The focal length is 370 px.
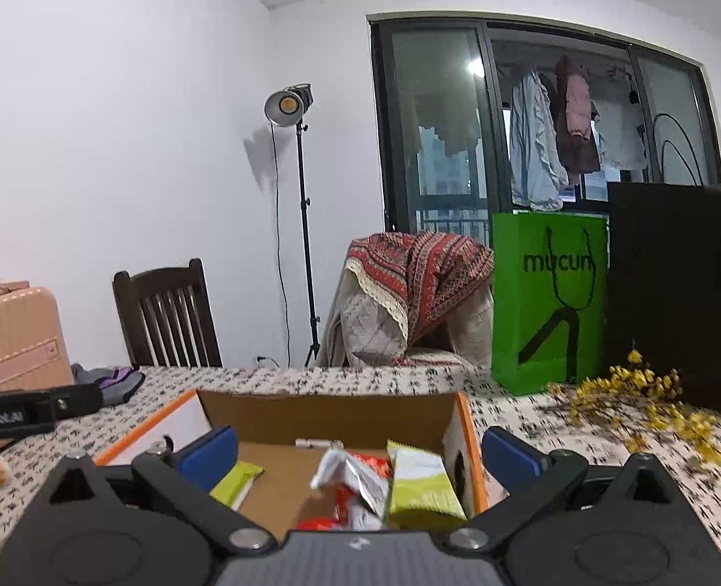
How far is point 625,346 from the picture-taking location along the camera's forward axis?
459mm

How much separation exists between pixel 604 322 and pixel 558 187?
215.2cm

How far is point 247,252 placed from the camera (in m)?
1.694

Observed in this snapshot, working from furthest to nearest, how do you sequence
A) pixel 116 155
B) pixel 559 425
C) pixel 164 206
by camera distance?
pixel 164 206 > pixel 116 155 > pixel 559 425

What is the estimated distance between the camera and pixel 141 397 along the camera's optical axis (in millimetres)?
587

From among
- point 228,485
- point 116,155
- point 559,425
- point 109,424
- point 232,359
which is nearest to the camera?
point 228,485

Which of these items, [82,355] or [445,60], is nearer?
[82,355]

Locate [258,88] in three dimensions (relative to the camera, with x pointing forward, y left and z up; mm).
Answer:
(1756, 542, 1117)

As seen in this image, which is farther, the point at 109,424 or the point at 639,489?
the point at 109,424

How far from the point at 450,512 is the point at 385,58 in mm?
2250

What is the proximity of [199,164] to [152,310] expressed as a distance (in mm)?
638

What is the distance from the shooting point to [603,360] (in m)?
0.499

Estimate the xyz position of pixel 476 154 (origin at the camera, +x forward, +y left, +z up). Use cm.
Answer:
(196.0, -64.5, 79.8)

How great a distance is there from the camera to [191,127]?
1.227m

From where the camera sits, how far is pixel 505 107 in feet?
7.918

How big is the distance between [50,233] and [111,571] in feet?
3.076

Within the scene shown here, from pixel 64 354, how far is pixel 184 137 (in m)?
0.972

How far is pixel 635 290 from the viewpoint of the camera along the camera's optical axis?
447mm

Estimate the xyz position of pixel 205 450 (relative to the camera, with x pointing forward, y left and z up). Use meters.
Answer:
(0.100, 0.048, -0.047)

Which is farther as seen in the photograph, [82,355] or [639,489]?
[82,355]

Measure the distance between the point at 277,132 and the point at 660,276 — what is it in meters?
1.788

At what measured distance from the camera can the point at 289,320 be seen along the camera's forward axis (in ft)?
6.340

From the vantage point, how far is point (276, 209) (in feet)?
6.312
